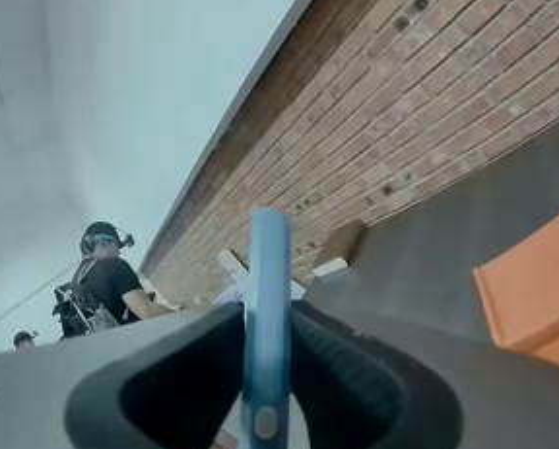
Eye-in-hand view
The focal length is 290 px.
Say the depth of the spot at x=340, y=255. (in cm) It's roughly 96.5 centimeters from the lens.
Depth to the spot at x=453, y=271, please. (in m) Roughly 0.542 meters from the viewpoint.
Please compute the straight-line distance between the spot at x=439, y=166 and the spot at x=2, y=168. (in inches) approx 141.7 inches
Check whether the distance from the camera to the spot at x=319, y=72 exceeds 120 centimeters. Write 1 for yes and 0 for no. 0
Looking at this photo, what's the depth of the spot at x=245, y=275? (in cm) Somewhere near 187.8 centimeters.
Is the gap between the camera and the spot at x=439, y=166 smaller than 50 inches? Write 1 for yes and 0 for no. 1
